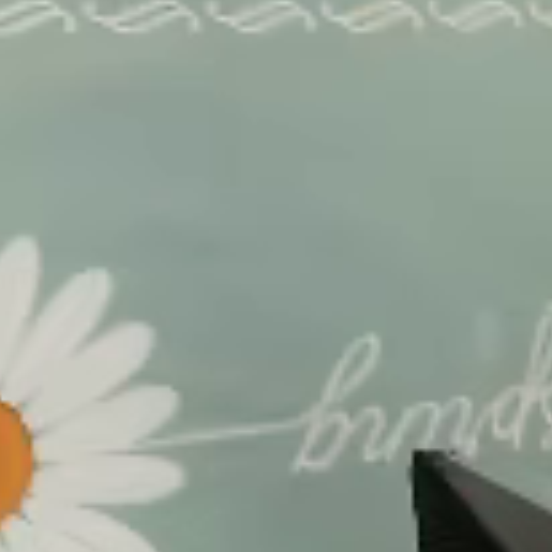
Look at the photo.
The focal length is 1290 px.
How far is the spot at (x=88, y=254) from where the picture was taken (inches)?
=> That's 13.2 in.
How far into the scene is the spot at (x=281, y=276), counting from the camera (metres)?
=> Estimated at 0.360 m.
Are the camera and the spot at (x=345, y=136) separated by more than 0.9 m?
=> no
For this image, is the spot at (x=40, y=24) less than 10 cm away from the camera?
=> no
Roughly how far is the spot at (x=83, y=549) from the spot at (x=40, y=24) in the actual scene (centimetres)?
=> About 13.8 cm, straight-line.
